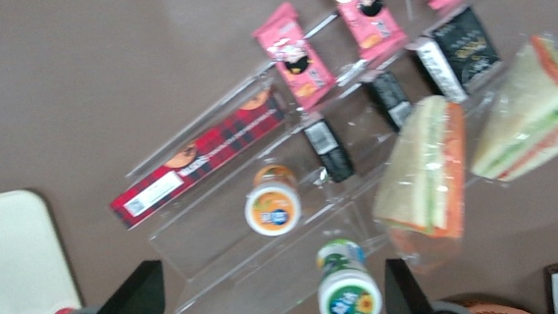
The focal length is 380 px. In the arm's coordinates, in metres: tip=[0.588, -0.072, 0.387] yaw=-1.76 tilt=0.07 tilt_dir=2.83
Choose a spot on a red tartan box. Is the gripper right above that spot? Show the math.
Red tartan box: pixel (204, 154)
Going straight down, the gripper lands at: (297, 120)
Offset right in the image: about -0.106 m
Offset up in the image: about -0.023 m
Image right, in the arm's axes = (cos(yaw), sin(yaw)) = (cos(-1.76), sin(-1.76)) = (-0.188, -0.982)
Image up, in the arm's axes = (-sin(yaw), cos(yaw)) = (0.982, -0.188)
Move = offset right * image right + offset up * image up = -0.106 * (-0.188, -0.982) + (-0.023) * (0.982, -0.188) = (-0.003, 0.108) m
New position = tip + move = (0.588, -0.072) + (-0.003, 0.108) = (0.585, 0.036) m
Length of the move = sqrt((-0.003)^2 + 0.108^2) = 0.108 m
Lined up (within 0.02 m)? 0.108 >= 0.02, so no
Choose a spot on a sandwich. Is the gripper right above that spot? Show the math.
Sandwich: pixel (553, 100)
Going straight down, the gripper lands at: (297, 120)
Offset right in the image: about 0.210 m
Offset up in the image: about 0.045 m
Image right, in the arm's axes = (cos(yaw), sin(yaw)) = (cos(-1.76), sin(-1.76)) = (-0.188, -0.982)
Image up, in the arm's axes = (-sin(yaw), cos(yaw)) = (0.982, -0.188)
Move = offset right * image right + offset up * image up = 0.210 * (-0.188, -0.982) + 0.045 * (0.982, -0.188) = (0.005, -0.215) m
New position = tip + move = (0.588, -0.072) + (0.005, -0.215) = (0.593, -0.287) m
Length of the move = sqrt(0.005^2 + (-0.215)^2) = 0.215 m
Lined up (within 0.02 m)? 0.215 >= 0.02, so no
